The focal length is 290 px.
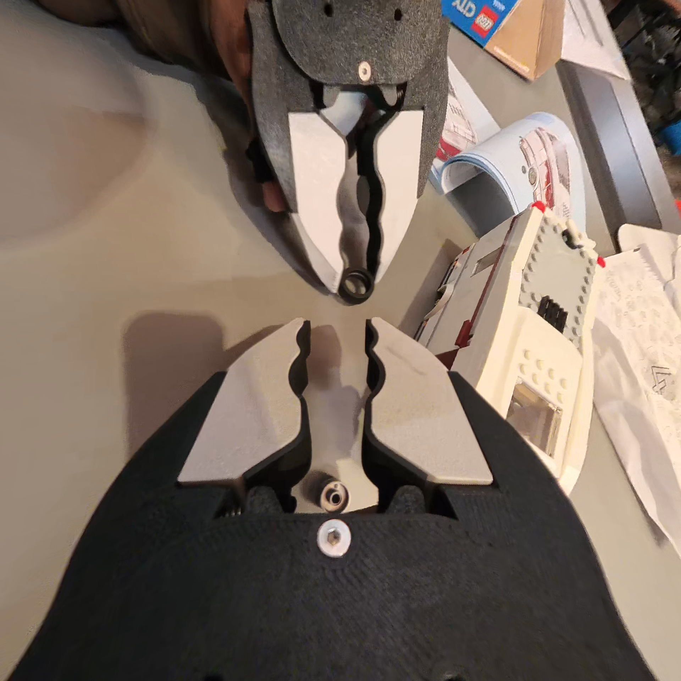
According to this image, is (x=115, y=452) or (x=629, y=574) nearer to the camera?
(x=115, y=452)

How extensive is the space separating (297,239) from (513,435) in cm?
17.3

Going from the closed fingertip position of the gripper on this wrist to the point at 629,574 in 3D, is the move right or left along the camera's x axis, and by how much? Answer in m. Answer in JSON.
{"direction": "right", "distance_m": 0.233}

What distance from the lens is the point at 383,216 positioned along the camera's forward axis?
163 millimetres

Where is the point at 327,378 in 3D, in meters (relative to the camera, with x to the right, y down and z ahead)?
(-0.008, 0.024, 0.183)

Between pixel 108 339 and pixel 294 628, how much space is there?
0.530 ft

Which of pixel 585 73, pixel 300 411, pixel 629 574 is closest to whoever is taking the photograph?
pixel 300 411

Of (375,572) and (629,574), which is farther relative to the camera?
(629,574)

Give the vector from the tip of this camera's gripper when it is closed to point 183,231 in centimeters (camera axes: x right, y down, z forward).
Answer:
(-9.4, -5.7, 2.9)

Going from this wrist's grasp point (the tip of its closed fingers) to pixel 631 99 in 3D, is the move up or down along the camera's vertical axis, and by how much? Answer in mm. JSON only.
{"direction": "up", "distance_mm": 369}

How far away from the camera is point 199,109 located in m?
0.195

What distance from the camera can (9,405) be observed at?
12.9 centimetres

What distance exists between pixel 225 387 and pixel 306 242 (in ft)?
0.323

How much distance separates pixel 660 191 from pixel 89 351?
0.680 m

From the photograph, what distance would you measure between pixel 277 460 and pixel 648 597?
1.176 feet

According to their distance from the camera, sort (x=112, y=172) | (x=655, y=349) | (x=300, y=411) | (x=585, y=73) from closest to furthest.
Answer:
(x=300, y=411)
(x=112, y=172)
(x=655, y=349)
(x=585, y=73)

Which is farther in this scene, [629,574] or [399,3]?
[629,574]

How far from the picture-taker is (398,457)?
6.7cm

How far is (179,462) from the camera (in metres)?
0.066

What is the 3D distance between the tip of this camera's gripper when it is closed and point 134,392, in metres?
0.110

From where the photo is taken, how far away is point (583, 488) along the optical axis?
9.21 inches

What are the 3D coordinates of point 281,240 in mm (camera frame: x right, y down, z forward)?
(-40, -68, 194)

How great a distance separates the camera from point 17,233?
0.145 metres

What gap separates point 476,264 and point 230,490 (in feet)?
0.646

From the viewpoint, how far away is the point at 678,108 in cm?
282.5

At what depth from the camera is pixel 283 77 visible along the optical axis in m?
0.117

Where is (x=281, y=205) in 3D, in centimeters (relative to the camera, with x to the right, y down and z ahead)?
(-3.4, -7.7, 16.2)
